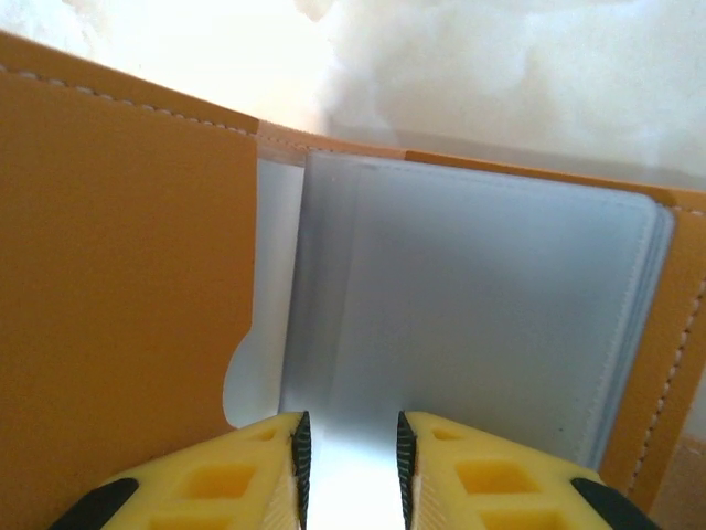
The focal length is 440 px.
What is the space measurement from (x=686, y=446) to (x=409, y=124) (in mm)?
79

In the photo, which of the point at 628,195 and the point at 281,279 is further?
the point at 281,279

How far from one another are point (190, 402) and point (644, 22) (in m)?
0.10

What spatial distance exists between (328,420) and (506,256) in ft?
0.18

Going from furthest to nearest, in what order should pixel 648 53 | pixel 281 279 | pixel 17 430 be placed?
pixel 281 279, pixel 648 53, pixel 17 430

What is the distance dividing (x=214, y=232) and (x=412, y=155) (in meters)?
0.04

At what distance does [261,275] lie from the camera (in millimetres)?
86

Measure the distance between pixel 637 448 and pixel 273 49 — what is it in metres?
0.11

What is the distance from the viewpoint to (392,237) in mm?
87

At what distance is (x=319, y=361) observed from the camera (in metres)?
0.10

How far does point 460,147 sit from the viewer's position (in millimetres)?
87

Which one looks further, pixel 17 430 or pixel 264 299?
pixel 264 299

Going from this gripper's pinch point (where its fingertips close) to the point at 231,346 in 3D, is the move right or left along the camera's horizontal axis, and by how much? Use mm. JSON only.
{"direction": "left", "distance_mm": 23}

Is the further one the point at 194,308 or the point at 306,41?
the point at 306,41

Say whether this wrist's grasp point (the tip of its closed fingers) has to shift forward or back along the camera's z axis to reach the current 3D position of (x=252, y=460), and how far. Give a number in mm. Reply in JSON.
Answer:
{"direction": "back", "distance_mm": 24}

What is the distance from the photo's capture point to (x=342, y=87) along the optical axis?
3.82 inches

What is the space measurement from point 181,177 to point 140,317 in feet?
0.07

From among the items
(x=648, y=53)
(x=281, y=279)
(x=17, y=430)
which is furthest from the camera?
(x=281, y=279)

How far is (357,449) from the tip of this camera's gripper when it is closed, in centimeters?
0.8

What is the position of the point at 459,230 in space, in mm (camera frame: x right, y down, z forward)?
(20, -7, 81)

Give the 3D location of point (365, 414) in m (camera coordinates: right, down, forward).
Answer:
(0.003, 0.032, 0.095)

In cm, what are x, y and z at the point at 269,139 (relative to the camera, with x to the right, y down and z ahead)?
(-1.6, -2.4, 8.1)

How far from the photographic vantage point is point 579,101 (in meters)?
0.08

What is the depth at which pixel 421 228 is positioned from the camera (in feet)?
0.27

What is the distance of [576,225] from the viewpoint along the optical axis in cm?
7.2

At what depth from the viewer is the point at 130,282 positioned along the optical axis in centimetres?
6.1

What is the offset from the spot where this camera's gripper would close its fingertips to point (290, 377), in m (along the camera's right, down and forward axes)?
(-0.015, -0.010, 0.009)
